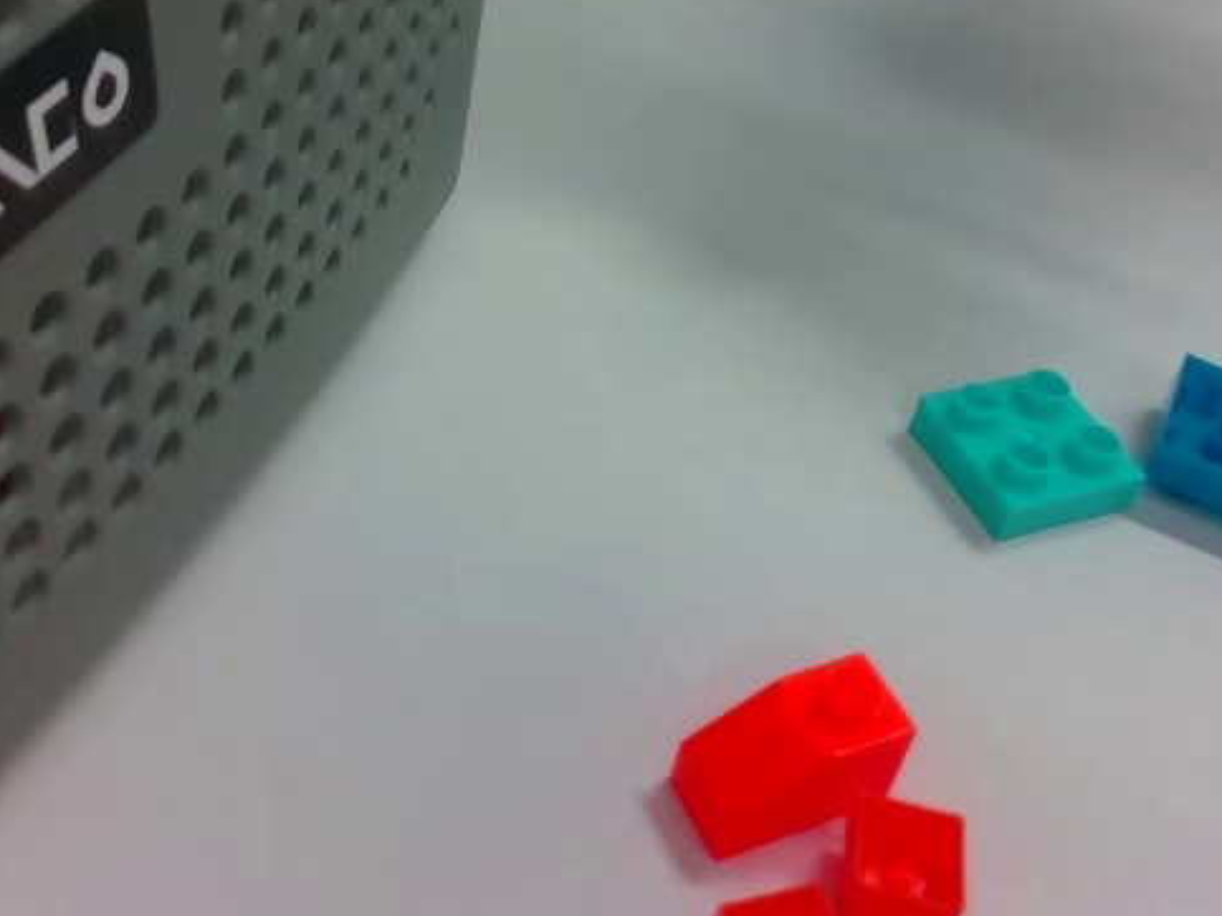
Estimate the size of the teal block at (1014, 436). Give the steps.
True size ≈ 3.2 cm
Edges: (973, 383), (1080, 521)
Size in the image = √((1080 - 973)² + (521 - 383)²) = 175 px
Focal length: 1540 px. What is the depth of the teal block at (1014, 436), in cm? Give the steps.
Depth = focal length · true size / size in the image = 1540 · 3.2 / 175 = 28.2 cm
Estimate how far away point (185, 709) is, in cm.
23.9
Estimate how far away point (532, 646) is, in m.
0.256
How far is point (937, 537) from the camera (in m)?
0.285
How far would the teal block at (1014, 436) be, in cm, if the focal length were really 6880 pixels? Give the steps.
Depth = focal length · true size / size in the image = 6880 · 3.2 / 175 = 125.8 cm
